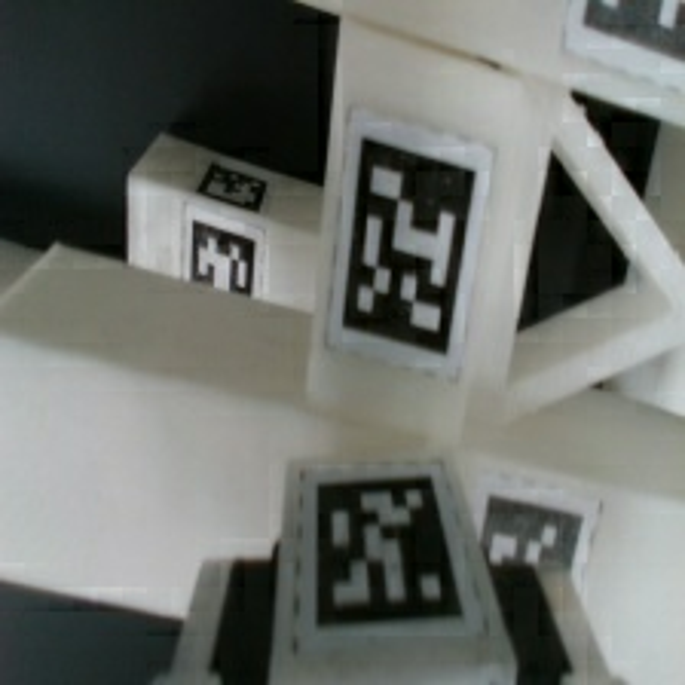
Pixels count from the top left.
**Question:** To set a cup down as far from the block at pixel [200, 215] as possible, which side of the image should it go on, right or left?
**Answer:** right

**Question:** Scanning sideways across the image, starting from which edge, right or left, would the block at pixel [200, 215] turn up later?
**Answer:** right

